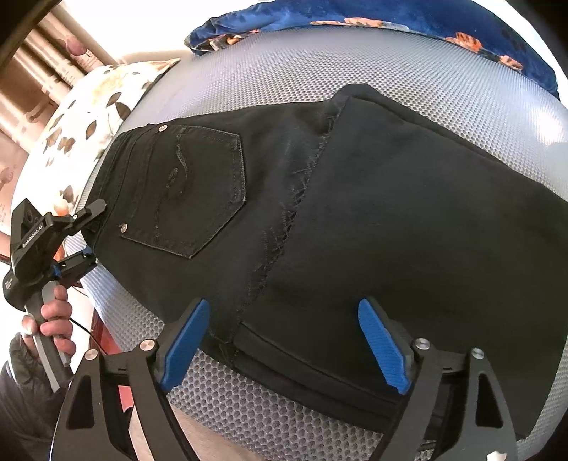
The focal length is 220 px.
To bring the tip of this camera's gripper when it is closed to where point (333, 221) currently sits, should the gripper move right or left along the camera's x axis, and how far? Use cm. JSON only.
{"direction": "right", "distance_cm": 3.1}

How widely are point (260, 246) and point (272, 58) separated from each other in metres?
0.30

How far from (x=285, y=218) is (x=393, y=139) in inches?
4.00

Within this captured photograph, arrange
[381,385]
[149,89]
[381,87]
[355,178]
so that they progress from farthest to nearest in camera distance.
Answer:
[149,89], [381,87], [355,178], [381,385]

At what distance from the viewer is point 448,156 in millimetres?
119

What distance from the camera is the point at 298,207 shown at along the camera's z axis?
145 millimetres

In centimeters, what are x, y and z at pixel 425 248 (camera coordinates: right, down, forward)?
(8.5, 0.4, 11.0)

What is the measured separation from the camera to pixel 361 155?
138 millimetres

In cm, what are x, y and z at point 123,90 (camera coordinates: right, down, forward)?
(-39.9, -38.2, 33.9)

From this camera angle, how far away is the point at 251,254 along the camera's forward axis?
0.480 ft

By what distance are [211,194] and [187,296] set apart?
0.08m

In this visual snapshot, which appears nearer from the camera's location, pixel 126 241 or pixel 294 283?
pixel 294 283

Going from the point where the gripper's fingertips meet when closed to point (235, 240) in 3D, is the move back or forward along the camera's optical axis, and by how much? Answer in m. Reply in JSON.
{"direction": "forward", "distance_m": 0.024}

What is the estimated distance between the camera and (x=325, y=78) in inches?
7.77

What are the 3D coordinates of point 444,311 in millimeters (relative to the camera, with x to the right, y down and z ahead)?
(94, 40, 96)

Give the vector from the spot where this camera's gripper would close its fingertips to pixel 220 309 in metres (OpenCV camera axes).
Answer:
(-0.043, 0.009, 0.010)

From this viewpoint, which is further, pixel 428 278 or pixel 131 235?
pixel 131 235

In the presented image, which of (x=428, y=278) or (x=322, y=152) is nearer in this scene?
(x=428, y=278)

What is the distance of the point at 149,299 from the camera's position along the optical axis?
16.3 cm

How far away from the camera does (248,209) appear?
0.16m

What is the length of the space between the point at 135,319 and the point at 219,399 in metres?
0.12

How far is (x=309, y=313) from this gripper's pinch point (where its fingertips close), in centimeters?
1.8

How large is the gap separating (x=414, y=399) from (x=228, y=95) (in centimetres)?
33.6

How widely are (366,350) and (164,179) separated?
0.23 metres

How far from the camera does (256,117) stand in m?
0.18

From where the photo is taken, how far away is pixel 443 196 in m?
0.11

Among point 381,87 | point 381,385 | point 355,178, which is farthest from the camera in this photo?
point 381,87
